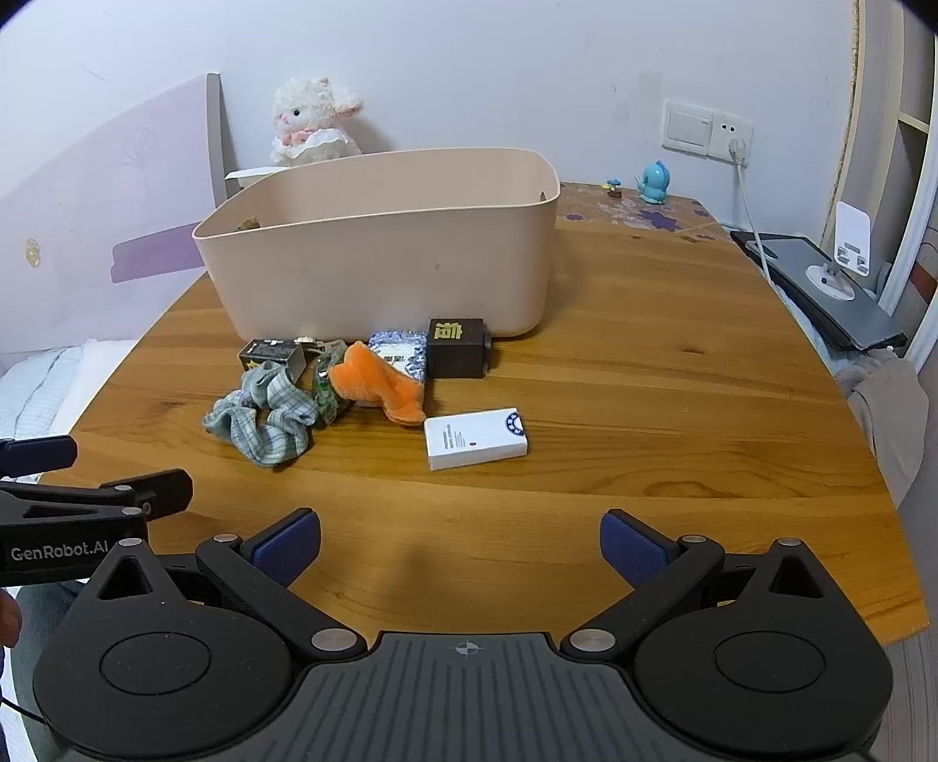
With the phone stand @ column 833, row 276 as the reference, the blue figurine lies to the left in the picture.
Pushing the blue figurine to the beige plastic bin @ column 381, row 258 moves it, in depth from the camera, closer
The side of the image the beige plastic bin @ column 381, row 258 must move toward to reach the blue figurine is the right.
